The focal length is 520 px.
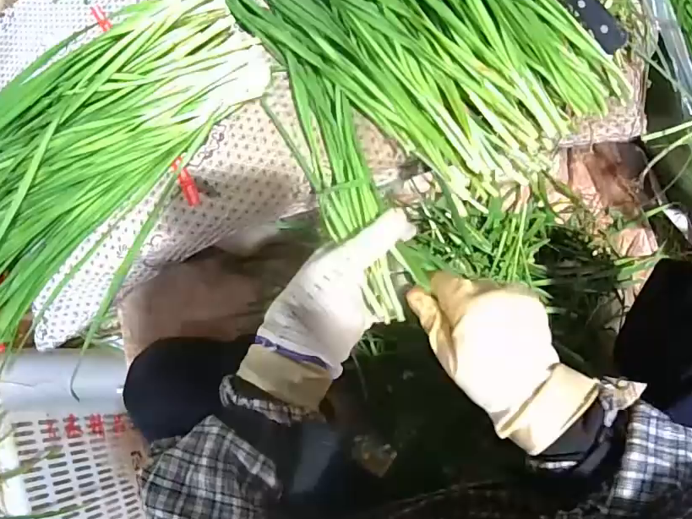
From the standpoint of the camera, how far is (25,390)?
1.734 ft

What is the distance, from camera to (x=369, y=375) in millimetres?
624

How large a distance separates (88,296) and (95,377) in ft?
0.964

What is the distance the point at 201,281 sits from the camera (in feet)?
2.621

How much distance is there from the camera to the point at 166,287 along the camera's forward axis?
0.768 metres

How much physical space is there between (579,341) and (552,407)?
1.090ft

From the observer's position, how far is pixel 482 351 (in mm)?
332

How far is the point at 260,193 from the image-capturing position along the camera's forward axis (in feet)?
1.452

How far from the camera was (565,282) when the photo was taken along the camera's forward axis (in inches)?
25.49

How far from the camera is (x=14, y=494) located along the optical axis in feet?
1.460

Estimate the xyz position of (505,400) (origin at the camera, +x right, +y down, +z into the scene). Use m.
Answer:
(0.107, 0.093, 0.328)

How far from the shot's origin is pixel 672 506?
0.250 metres

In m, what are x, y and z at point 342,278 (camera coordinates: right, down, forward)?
(-0.003, 0.014, 0.383)

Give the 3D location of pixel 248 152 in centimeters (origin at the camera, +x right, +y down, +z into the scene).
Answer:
(-8.6, -9.6, 45.0)
